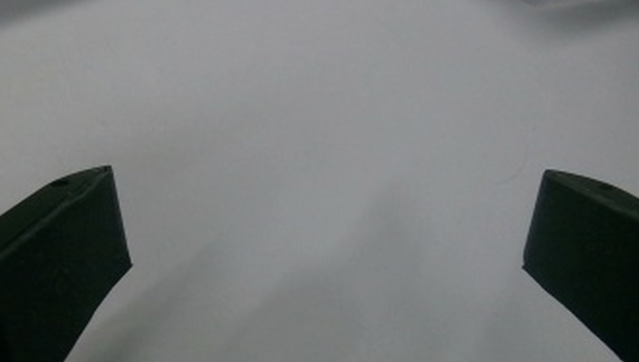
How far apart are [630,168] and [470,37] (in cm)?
9.6

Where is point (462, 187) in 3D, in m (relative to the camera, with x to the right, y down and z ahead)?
(0.054, 0.003, 0.162)

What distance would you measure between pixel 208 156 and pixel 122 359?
0.070 meters

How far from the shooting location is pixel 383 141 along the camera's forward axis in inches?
6.61

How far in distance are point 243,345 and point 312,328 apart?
20 mm

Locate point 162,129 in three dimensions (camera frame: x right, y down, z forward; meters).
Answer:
(-0.057, -0.018, 0.149)

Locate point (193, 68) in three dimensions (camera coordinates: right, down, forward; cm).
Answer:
(-5.2, -4.6, 16.9)

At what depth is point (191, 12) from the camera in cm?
18.9

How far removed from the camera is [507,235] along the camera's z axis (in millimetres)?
153

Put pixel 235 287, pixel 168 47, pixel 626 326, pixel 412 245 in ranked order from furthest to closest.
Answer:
pixel 168 47 → pixel 412 245 → pixel 235 287 → pixel 626 326

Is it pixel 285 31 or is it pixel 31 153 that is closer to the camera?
pixel 31 153

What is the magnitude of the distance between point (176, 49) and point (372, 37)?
0.303ft

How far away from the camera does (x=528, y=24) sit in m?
0.241

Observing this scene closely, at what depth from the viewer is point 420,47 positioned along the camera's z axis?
0.683ft

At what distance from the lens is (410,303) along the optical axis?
0.427 ft

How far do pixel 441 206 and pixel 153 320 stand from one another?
0.104m

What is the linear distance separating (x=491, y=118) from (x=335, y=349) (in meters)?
0.126

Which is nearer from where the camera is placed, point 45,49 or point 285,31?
point 45,49

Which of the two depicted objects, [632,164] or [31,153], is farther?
[632,164]

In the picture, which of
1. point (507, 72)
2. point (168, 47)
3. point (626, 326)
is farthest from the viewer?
point (507, 72)

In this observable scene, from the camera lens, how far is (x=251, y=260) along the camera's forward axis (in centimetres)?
12.7

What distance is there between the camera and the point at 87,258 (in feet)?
0.256

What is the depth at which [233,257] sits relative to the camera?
0.415 ft
